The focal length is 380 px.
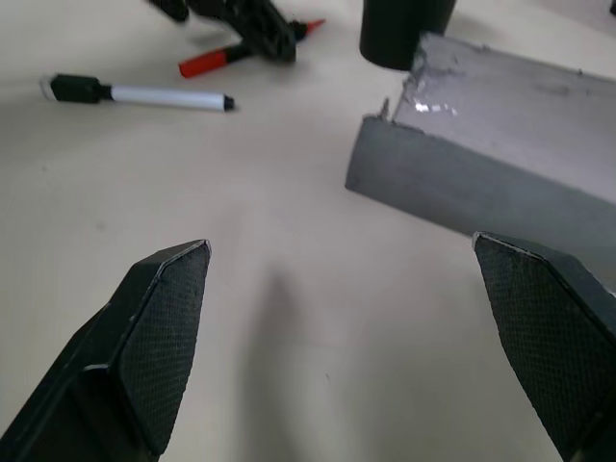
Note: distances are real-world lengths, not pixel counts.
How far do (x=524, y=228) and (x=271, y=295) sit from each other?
104 mm

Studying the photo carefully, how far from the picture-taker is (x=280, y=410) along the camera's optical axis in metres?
0.12

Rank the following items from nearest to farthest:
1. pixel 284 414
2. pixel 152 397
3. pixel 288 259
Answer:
pixel 152 397
pixel 284 414
pixel 288 259

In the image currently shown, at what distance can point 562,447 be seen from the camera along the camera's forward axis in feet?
0.22

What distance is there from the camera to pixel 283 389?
0.12m

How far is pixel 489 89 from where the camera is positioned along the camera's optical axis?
19.0 cm

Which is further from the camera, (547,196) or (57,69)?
(57,69)

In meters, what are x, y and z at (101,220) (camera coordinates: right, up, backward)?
(-0.086, 0.004, -0.160)

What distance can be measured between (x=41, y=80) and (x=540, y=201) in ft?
0.83

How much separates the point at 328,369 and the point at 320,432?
0.02 meters

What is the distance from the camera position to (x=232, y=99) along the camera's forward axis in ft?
0.69

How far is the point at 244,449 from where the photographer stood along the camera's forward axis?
0.357 feet

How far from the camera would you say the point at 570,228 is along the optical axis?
0.14 m

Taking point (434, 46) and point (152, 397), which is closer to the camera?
point (152, 397)

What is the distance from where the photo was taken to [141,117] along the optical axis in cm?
20.9

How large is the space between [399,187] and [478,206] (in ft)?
0.11

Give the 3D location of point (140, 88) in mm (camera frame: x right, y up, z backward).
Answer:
(-91, 79, -210)

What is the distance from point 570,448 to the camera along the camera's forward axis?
0.06 meters

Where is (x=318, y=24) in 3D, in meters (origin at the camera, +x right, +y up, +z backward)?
(0.012, 0.164, -0.301)

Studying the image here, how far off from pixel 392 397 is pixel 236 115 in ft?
0.55

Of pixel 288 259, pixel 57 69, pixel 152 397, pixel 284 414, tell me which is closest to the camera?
pixel 152 397

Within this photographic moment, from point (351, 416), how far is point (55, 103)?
0.733 ft

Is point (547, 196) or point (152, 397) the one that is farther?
point (547, 196)
